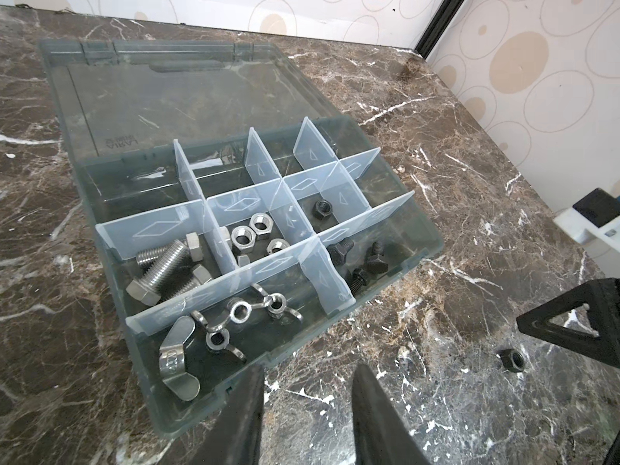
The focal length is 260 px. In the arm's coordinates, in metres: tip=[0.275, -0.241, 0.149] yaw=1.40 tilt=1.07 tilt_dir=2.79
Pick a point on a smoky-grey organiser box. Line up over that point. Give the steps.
Smoky-grey organiser box: pixel (200, 411)
Going straight down, the gripper lands at: (250, 395)
Error right in the image ≈ -0.035 m
Error up in the image ≈ -0.010 m
Image right, in the arm's axes = (cos(yaw), sin(yaw)) = (cos(1.40), sin(1.40)) = (0.170, 0.985)
Image up, in the arm's axes = (-sin(yaw), cos(yaw)) = (-0.985, 0.170)
Move = error right × image right + error up × image up = -0.035 × (0.170, 0.985) + (-0.010) × (-0.985, 0.170) = (0.004, -0.036) m
New position = tip + move = (0.275, -0.241) + (0.004, -0.036) = (0.279, -0.277) m
Length of the move = √(0.004² + (-0.036)²) = 0.036 m
Lined up before moving (within 0.02 m)? 0.036 ≥ 0.02, so no
